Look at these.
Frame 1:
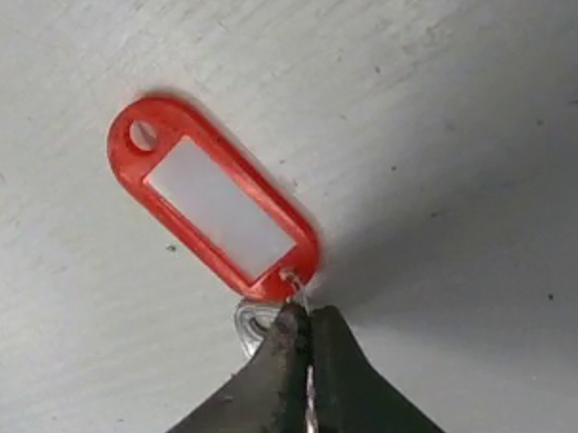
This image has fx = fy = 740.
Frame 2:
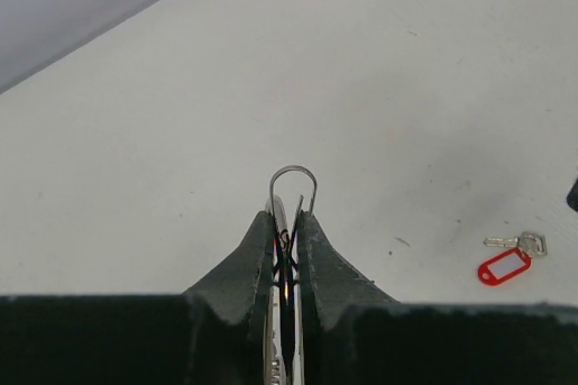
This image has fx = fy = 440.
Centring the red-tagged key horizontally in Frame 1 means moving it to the right.
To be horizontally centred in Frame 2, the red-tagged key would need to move left.
